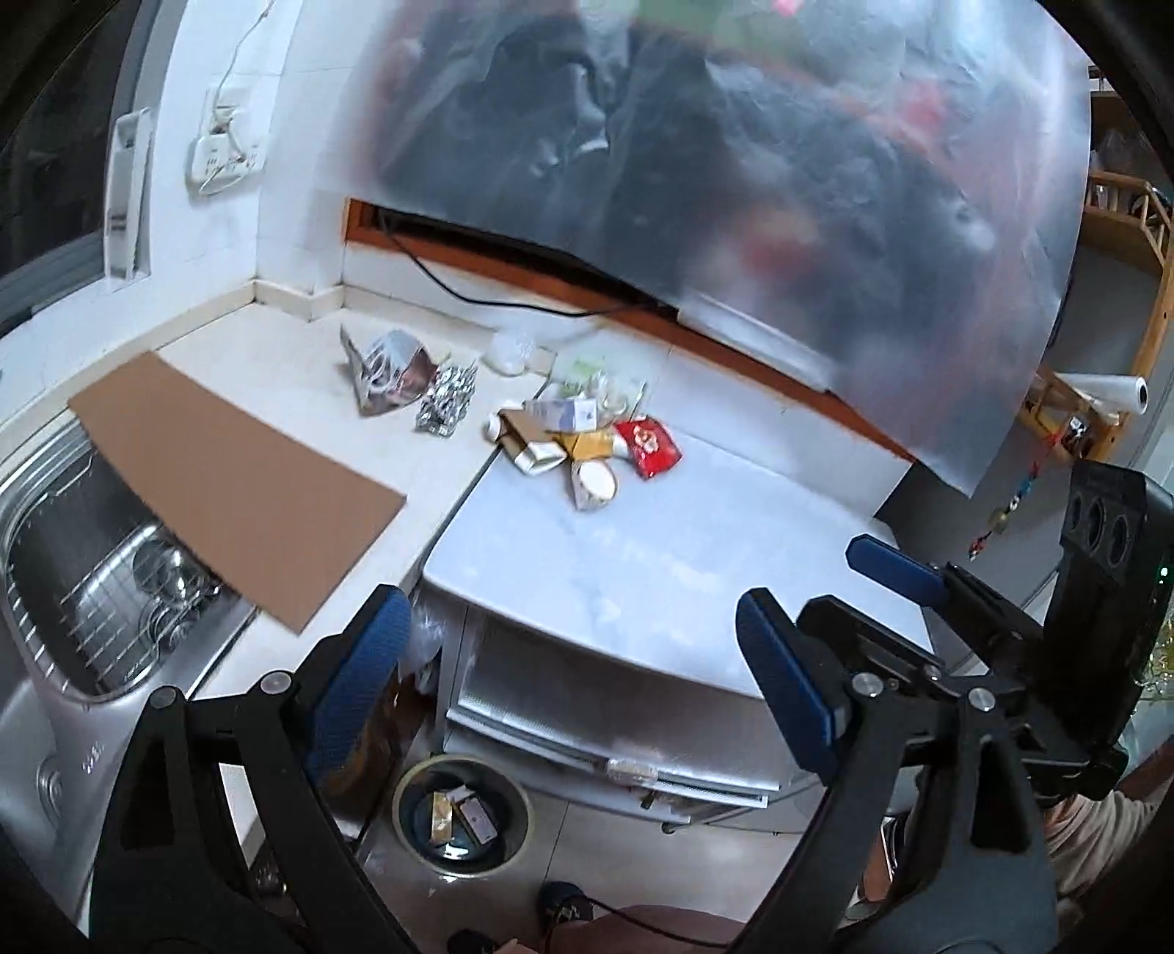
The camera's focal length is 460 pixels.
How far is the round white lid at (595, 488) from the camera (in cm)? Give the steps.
True size ≈ 5.1 cm
Edges: (590, 461), (599, 506)
Size in pixels = √((599 − 590)² + (506 − 461)²) = 46 px
Distance = focal length × true size ÷ size in pixels = 460 × 5.1 ÷ 46 = 51.0 cm
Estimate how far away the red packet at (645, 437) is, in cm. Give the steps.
True size ≈ 8.0 cm
Edges: (636, 418), (664, 472)
Size in pixels = √((664 − 636)² + (472 − 418)²) = 61 px
Distance = focal length × true size ÷ size in pixels = 460 × 8.0 ÷ 61 = 60.3 cm
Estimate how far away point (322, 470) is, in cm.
40.2
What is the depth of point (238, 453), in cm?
38.0
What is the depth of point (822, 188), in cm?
42.1
